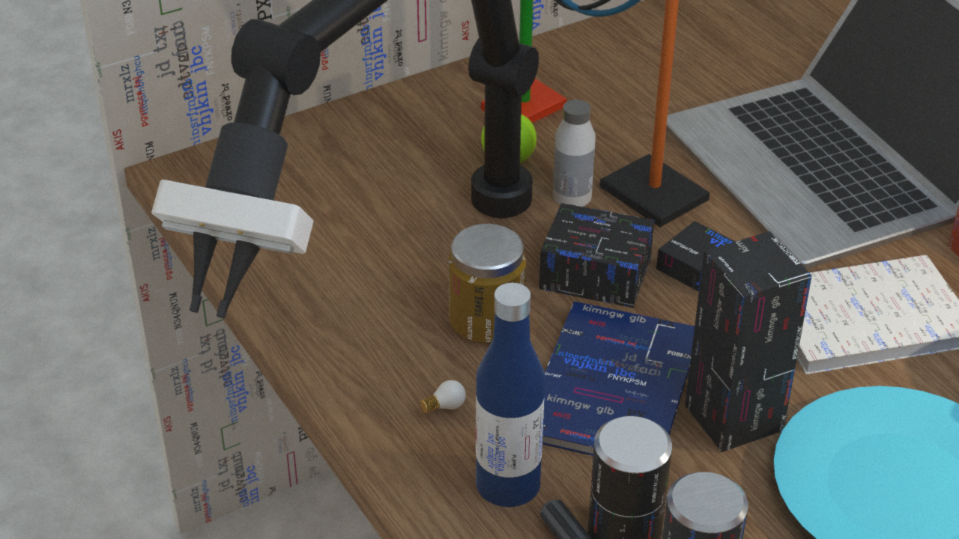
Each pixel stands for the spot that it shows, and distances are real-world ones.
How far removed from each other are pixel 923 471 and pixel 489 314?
441mm

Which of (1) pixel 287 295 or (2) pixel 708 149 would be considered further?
(2) pixel 708 149

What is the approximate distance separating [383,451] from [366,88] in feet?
2.031

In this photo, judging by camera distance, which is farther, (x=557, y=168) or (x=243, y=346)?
(x=557, y=168)

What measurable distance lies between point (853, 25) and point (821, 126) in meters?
0.135

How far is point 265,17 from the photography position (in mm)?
1828

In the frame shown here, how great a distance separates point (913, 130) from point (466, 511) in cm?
74.5

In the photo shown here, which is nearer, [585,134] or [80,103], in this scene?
[585,134]

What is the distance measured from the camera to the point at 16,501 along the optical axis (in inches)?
90.37

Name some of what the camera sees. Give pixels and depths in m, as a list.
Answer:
- can (629, 480): 1.323 m
- bottle (574, 155): 1.739 m

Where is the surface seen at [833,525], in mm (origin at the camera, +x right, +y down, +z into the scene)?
(316, 229, 1413)

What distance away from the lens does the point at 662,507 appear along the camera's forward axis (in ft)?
4.491

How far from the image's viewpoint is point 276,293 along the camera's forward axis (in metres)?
1.671

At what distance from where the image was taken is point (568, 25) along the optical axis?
2.089 m

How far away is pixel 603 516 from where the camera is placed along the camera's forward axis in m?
1.367

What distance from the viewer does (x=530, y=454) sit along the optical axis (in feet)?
4.618

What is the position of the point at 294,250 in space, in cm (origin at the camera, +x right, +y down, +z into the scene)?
(-15.7, -1.6, 133.7)

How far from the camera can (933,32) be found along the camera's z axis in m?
1.823
